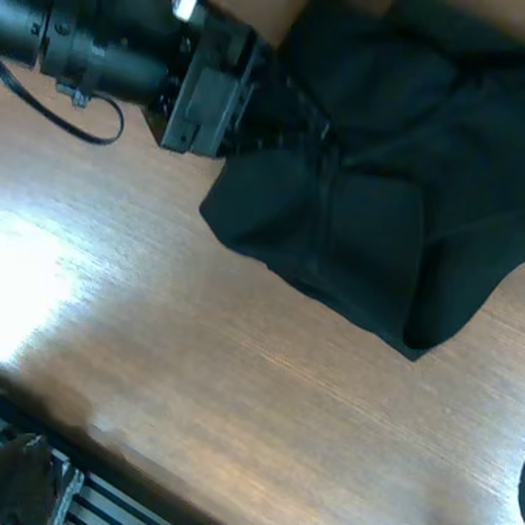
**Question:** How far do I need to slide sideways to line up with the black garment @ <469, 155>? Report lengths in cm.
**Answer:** 10.9 cm right

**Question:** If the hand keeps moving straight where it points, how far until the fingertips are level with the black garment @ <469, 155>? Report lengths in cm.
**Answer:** 23.9 cm

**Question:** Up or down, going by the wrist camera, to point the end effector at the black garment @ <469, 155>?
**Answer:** up

